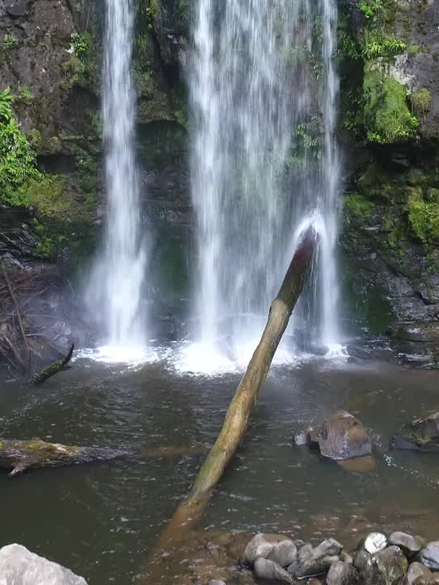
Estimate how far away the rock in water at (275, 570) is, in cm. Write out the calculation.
Edges: (253, 569), (293, 579)
Actual span ≈ 31.8 cm
Span in pixels = √((293 - 253)² + (579 - 569)²) = 41 px
Focal length ≈ 540 px
Depth = focal length · actual span / span in pixels = 540 · 31.8 / 41 = 418.8 cm
